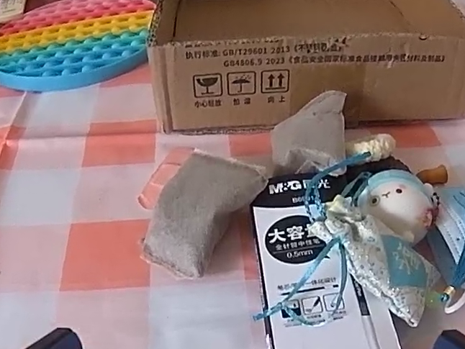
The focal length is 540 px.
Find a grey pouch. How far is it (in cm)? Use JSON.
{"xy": [193, 209], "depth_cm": 31.7}
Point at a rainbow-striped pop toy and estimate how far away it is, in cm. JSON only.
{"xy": [78, 40], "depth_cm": 50.6}
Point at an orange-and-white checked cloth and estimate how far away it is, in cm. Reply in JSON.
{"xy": [42, 228], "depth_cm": 34.0}
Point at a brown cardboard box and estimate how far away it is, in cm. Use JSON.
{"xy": [409, 53], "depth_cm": 37.5}
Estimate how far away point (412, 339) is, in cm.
28.1
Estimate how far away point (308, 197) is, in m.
0.30
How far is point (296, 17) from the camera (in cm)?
53.9
